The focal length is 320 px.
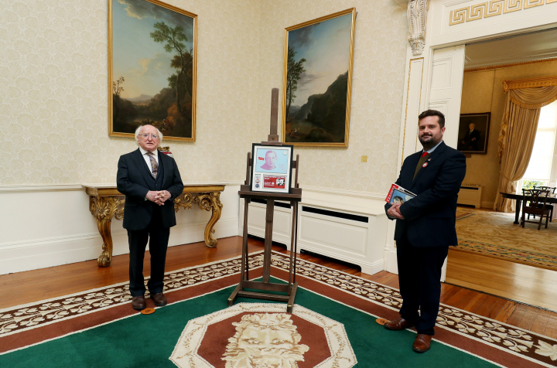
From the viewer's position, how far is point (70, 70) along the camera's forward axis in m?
3.89

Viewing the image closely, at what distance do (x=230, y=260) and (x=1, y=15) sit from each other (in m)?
3.79

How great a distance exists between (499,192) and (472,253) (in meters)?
5.71

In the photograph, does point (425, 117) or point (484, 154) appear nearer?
point (425, 117)

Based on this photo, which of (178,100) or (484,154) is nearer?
(178,100)

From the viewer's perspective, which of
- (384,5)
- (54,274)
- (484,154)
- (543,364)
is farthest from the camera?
(484,154)

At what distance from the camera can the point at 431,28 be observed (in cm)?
382

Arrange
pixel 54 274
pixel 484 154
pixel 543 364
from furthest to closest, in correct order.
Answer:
pixel 484 154 > pixel 54 274 > pixel 543 364

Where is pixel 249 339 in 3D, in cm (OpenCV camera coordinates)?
(-22, 119, 245)

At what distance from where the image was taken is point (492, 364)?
88.0 inches

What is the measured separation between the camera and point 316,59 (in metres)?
5.11

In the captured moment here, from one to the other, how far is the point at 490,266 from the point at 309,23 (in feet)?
14.9

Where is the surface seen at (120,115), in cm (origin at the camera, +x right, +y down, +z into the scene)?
(-213, -92, 430)

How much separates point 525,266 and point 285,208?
3.53 metres

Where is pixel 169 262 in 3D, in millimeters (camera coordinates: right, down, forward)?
(-1423, 1021, 4145)

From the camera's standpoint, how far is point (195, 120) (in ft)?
16.6

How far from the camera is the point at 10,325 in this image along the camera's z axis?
2.49 m

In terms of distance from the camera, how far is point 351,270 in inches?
161

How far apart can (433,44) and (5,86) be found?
4.88m

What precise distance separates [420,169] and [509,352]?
151 cm

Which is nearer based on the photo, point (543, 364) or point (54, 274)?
point (543, 364)

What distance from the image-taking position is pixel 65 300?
2.97 meters

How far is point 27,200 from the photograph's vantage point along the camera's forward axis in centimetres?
371
